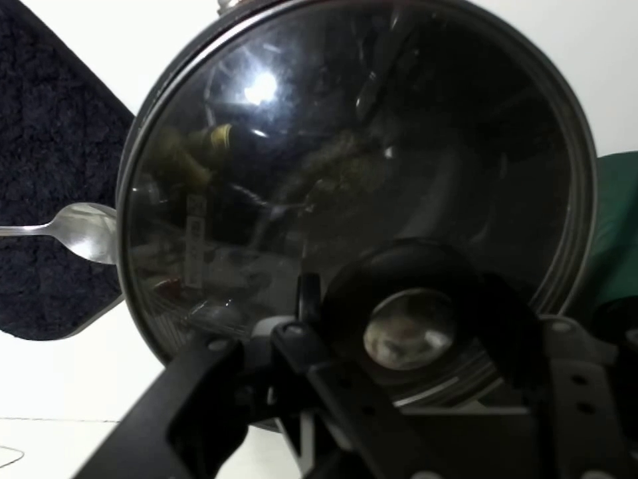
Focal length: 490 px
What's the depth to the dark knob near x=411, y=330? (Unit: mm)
approximately 156 mm
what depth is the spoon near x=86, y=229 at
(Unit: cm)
approximately 29 cm
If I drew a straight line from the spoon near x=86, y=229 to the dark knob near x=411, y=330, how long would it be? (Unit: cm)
approximately 21 cm
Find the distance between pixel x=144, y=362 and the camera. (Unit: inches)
approximately 14 in
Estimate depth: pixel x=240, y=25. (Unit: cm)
approximately 16 cm
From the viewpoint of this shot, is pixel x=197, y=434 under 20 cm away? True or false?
true
